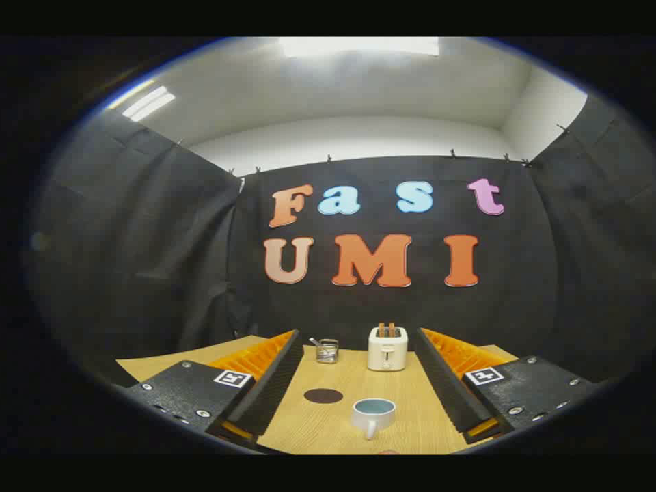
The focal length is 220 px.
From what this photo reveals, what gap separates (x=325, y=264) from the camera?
3.383ft

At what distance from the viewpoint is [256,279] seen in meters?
1.160

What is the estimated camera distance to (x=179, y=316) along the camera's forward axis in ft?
3.080

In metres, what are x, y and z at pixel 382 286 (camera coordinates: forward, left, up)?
(0.930, -0.233, -0.201)

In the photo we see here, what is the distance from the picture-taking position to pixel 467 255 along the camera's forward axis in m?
0.844

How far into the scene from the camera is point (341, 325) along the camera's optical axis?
0.944m

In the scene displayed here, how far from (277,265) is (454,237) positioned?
859mm

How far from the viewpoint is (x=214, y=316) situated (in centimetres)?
108.5

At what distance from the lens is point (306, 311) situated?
3.316 feet

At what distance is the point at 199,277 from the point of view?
1099 millimetres

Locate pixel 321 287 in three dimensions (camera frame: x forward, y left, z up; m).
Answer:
(1.013, 0.032, -0.217)

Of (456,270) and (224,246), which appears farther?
(224,246)

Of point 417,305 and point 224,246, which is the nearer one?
point 417,305

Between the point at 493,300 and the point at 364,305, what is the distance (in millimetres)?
594

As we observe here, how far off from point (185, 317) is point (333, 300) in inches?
32.35

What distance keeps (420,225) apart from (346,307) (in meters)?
0.540
